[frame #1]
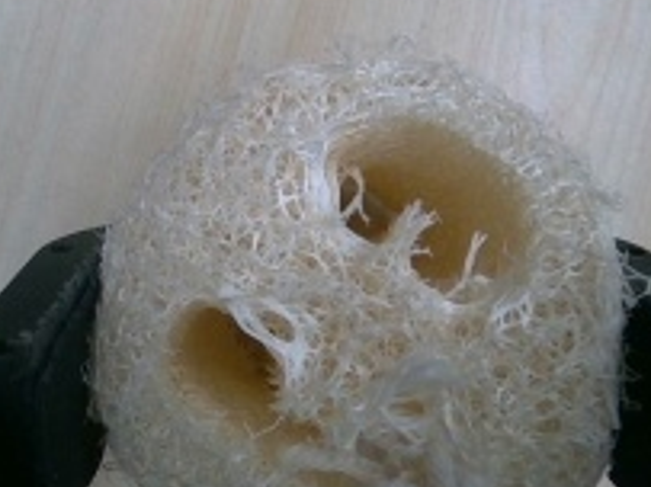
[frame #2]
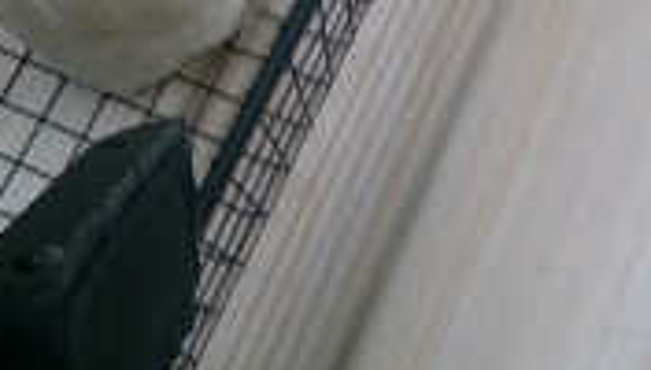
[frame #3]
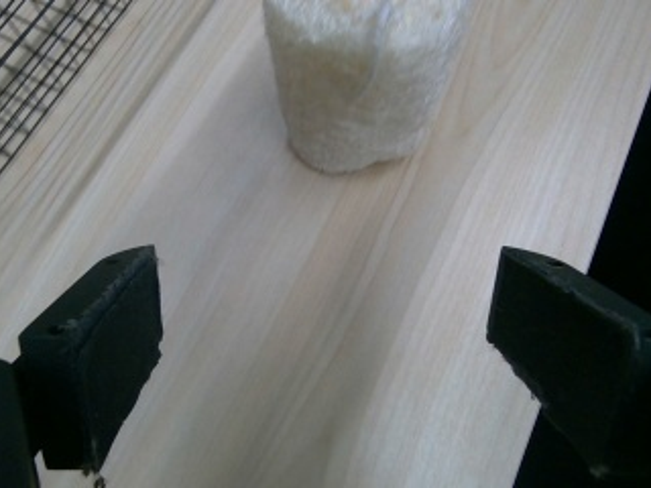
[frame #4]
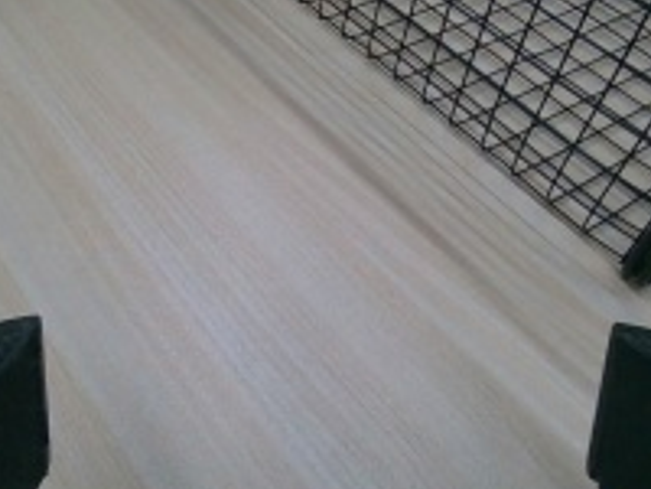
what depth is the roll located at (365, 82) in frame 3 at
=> around 12.7 centimeters
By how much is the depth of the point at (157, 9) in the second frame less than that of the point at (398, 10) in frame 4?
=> 7.2 centimeters
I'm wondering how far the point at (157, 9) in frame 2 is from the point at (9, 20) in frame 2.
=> around 2.9 centimeters
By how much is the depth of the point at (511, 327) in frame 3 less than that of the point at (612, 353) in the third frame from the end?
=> 11.1 centimeters
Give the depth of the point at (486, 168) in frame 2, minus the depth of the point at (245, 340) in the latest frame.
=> 5.0 centimeters
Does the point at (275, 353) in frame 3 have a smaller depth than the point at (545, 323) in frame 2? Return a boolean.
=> true
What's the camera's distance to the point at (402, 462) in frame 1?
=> around 7.1 centimeters
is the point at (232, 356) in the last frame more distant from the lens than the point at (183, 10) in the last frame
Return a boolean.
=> false
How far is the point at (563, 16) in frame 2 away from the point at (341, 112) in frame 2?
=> around 6.9 centimeters
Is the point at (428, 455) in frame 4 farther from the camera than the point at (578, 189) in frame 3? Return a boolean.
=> false
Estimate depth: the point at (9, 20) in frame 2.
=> around 16.2 centimeters
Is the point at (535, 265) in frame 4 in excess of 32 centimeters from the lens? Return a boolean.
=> false
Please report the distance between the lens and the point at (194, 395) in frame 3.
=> around 16.9 centimeters
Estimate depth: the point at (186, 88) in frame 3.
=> around 20.5 centimeters
